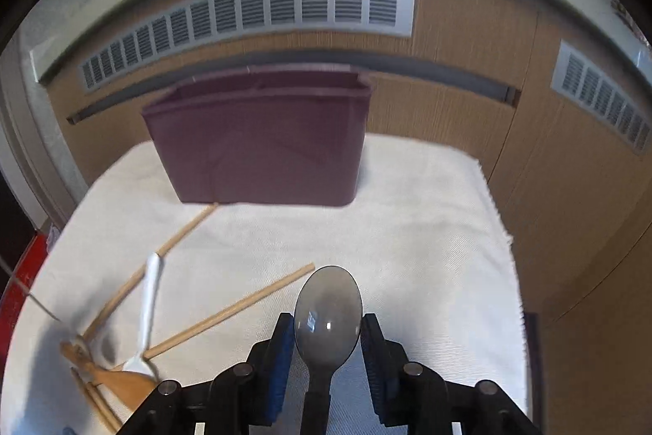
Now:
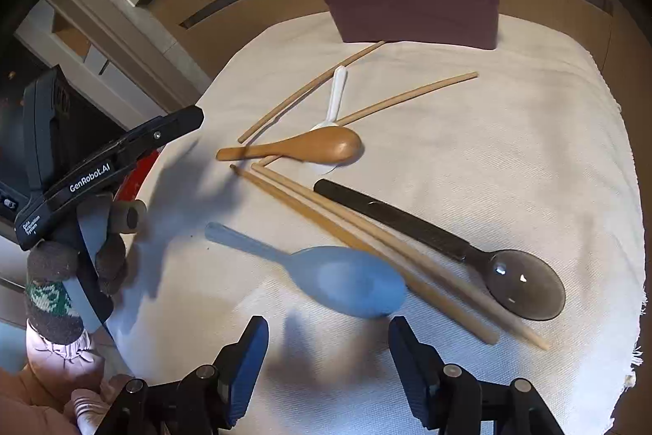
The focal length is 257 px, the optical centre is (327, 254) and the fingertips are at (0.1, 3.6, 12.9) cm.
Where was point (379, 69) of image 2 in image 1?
[200, 263]
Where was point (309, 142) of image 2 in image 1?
[122, 388]
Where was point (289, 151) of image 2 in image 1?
[110, 386]
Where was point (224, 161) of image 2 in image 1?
[67, 358]
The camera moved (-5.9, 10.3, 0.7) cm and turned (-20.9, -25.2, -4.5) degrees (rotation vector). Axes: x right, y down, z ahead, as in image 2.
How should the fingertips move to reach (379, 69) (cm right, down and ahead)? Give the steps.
Same point in image 1: (200, 263)
Lens distortion: too large to triangulate
Estimated depth ≈ 19.2 cm
Right of the camera ≈ 4.9 cm
Down from the camera ≈ -17.4 cm
Offset = (right, down, depth) - fingertips = (4.9, -17.4, 19.2) - (0.1, 3.6, 12.9) = (4.8, -21.0, 6.3) cm
Between the fingers? no
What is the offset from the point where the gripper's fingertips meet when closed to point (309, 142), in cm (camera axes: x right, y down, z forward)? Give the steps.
Same point in image 1: (122, 388)
Lens distortion: too large to triangulate
Estimated depth ≈ 17.0 cm
Right of the camera ≈ -1.3 cm
Down from the camera ≈ -7.9 cm
Offset = (right, down, depth) - fingertips = (-1.3, -7.9, 17.0) - (0.1, 3.6, 12.9) = (-1.4, -11.5, 4.1) cm
Between the fingers? no
